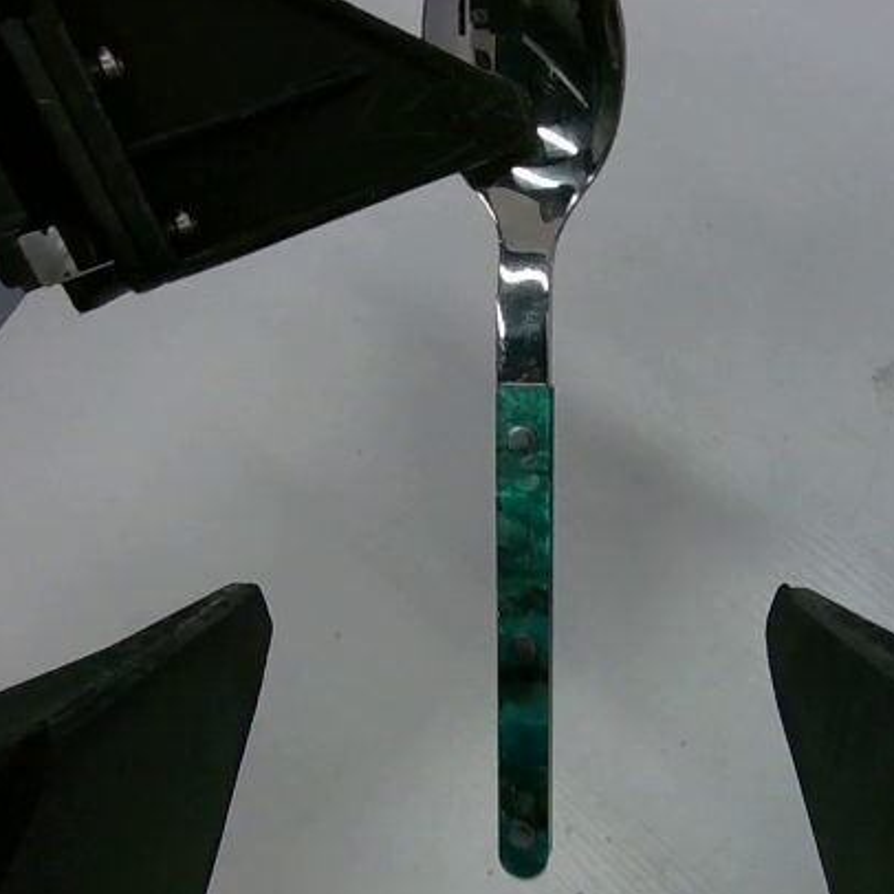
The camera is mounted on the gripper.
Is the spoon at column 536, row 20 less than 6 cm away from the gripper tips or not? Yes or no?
No
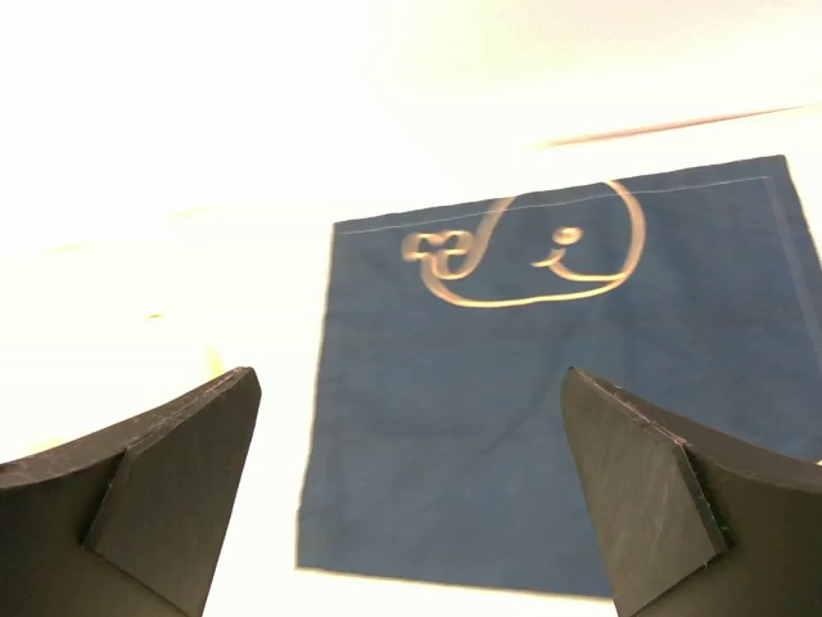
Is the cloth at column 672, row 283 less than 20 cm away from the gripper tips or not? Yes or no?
No
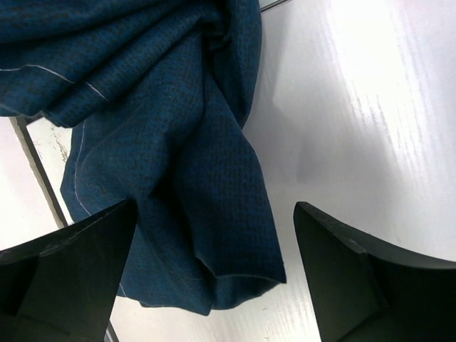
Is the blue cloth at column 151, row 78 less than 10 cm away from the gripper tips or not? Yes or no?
Yes
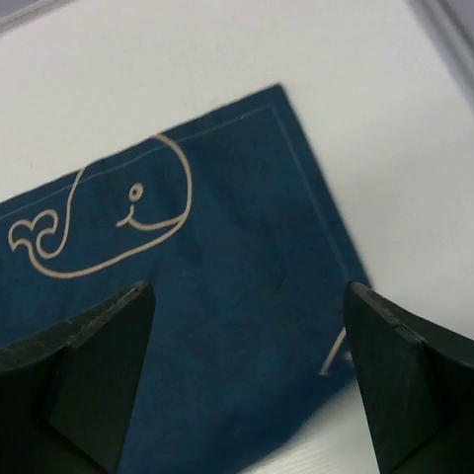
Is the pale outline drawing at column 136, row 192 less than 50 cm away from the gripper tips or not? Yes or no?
Yes
